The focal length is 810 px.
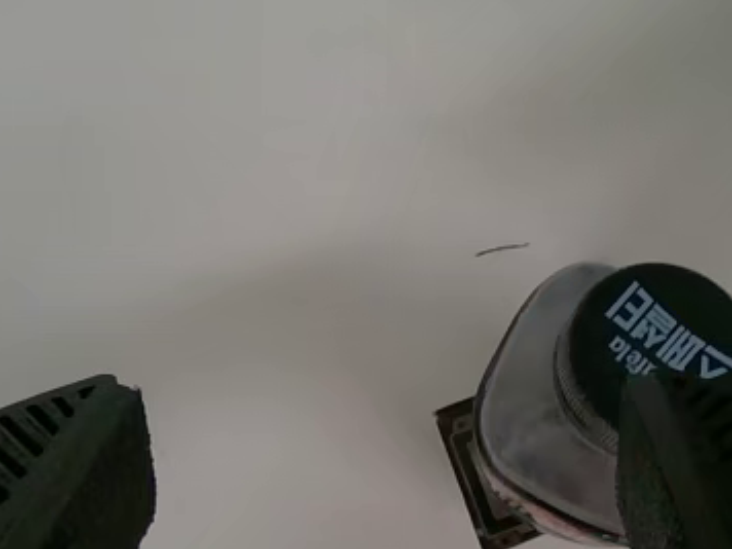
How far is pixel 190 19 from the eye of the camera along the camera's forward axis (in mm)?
398

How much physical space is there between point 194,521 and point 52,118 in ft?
0.65

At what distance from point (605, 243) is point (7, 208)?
0.870 feet

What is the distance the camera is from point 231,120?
1.239 feet

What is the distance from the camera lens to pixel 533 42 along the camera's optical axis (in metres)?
0.38

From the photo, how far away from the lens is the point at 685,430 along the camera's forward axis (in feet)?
0.33

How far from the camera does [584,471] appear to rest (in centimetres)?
17.9

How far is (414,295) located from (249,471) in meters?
0.10

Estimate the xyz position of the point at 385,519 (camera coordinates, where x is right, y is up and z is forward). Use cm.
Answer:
(0.8, -9.6, 31.2)

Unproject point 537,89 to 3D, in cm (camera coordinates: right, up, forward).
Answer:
(7.9, 8.5, 36.8)

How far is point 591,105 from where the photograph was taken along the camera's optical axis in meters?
0.36

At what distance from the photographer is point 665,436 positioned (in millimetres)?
100

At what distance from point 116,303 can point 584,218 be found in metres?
0.20

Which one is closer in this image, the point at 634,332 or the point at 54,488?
the point at 54,488

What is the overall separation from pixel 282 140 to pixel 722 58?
206 millimetres

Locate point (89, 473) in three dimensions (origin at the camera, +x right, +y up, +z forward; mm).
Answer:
(-34, -25, 100)

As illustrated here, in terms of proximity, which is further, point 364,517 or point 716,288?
point 364,517

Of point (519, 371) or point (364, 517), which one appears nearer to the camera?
point (519, 371)

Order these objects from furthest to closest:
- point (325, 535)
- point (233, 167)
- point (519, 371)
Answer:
1. point (233, 167)
2. point (325, 535)
3. point (519, 371)

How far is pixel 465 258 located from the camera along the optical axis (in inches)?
13.56

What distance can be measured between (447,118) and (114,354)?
0.585ft

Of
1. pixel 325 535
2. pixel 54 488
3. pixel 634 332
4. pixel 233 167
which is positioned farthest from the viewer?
pixel 233 167

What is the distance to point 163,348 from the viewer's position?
345 mm
